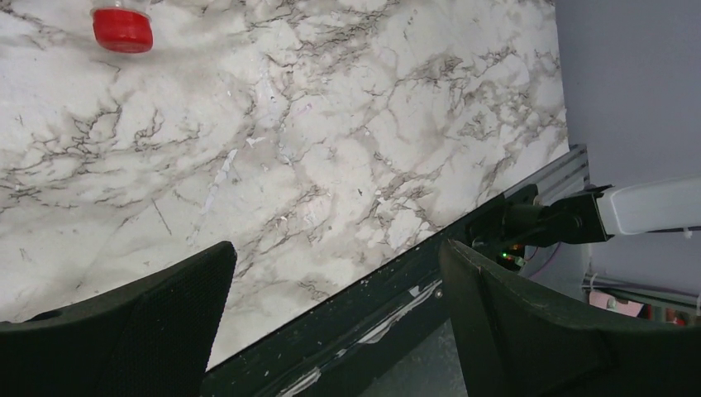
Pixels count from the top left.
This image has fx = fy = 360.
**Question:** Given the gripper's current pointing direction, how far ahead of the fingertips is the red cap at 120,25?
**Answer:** 14.5 centimeters

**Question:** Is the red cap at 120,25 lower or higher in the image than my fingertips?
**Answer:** higher

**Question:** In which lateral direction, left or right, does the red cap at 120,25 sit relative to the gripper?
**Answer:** left

